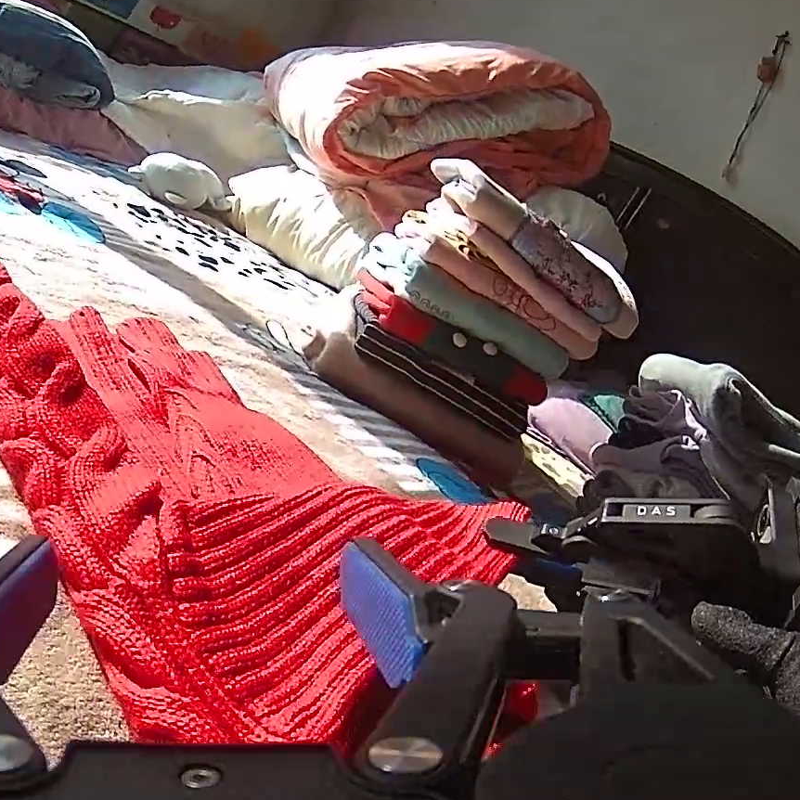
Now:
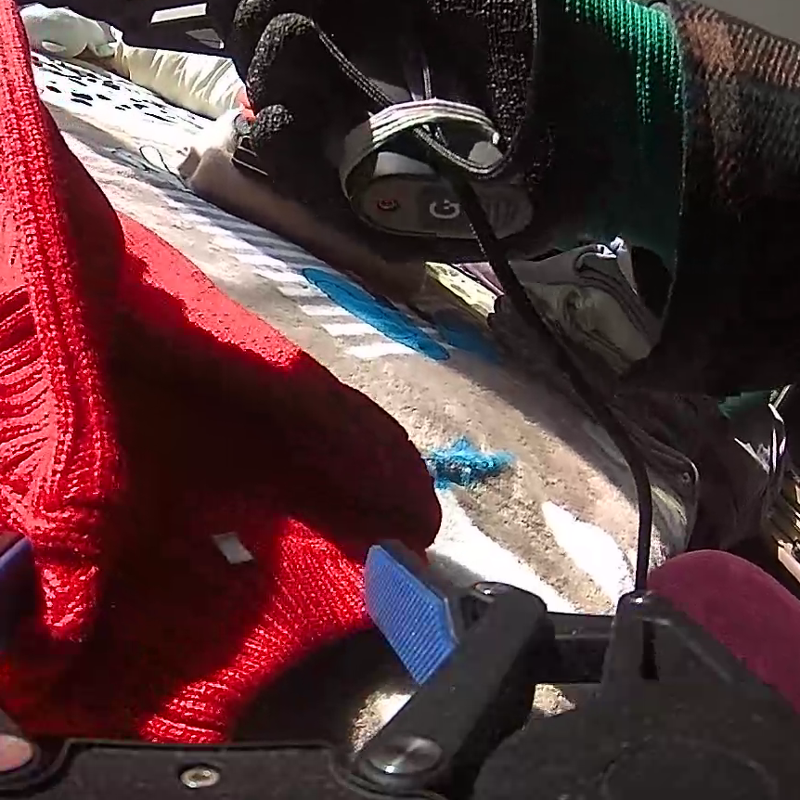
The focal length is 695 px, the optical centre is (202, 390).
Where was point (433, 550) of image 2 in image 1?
hidden
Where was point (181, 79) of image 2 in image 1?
[297, 240]
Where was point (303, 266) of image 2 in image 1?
[417, 456]
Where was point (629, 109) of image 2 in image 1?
moved
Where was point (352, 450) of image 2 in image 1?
hidden
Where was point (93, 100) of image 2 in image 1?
[218, 264]
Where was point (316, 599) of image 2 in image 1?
hidden
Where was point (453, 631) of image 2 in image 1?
on the gripper
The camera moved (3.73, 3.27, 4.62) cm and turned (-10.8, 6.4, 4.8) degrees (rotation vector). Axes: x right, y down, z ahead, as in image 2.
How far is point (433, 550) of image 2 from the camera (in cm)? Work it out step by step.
Match in image 1: hidden, so can't triangulate
Estimated depth ≈ 27.5 cm
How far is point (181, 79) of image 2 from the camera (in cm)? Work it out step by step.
Match in image 1: (297, 240)
Lens distortion: too large to triangulate
Estimated depth ≈ 105.2 cm
